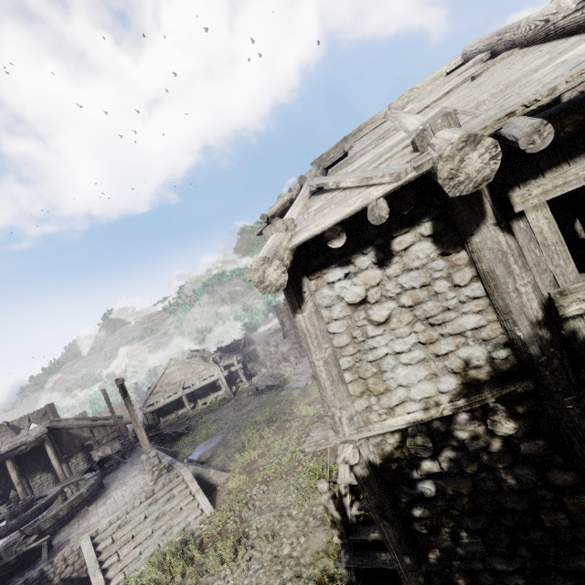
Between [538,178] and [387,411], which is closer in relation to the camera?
[538,178]

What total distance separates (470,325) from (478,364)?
19.3 inches

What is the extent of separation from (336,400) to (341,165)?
524cm

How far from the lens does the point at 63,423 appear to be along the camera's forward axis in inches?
1009

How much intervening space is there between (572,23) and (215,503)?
1603cm

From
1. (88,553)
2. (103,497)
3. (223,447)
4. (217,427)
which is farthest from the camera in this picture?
(217,427)

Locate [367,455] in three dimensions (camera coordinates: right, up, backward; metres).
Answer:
(1.09, -2.36, -4.23)

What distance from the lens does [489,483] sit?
371 cm

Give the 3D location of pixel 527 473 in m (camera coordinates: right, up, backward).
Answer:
(2.84, -2.18, -3.53)

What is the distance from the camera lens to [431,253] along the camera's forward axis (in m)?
3.80

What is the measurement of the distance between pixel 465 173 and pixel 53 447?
112 feet

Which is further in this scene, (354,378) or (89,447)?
(89,447)

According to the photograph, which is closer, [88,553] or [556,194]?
[556,194]

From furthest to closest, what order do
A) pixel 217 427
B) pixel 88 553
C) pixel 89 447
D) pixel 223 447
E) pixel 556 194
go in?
pixel 89 447
pixel 217 427
pixel 223 447
pixel 88 553
pixel 556 194

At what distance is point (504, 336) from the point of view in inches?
139

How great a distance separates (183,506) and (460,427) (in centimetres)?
1222

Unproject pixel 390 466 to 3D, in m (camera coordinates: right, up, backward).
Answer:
(1.41, -2.50, -4.20)

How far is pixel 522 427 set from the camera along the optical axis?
3514mm

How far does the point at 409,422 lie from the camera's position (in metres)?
3.96

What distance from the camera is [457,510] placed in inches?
153

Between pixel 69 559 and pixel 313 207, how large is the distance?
14135 millimetres

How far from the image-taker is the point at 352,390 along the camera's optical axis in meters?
4.37

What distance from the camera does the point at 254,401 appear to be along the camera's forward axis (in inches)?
987
